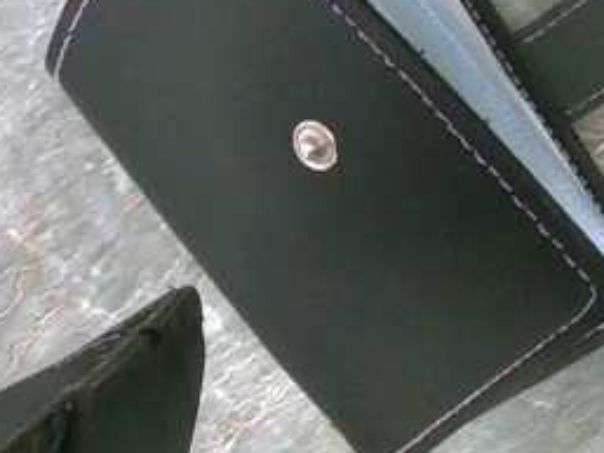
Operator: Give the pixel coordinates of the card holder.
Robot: (332, 242)
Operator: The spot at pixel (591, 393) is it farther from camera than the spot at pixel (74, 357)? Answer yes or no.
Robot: Yes.
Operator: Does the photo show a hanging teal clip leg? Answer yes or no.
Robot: No.
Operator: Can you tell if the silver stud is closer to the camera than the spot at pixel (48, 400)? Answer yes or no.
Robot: No.
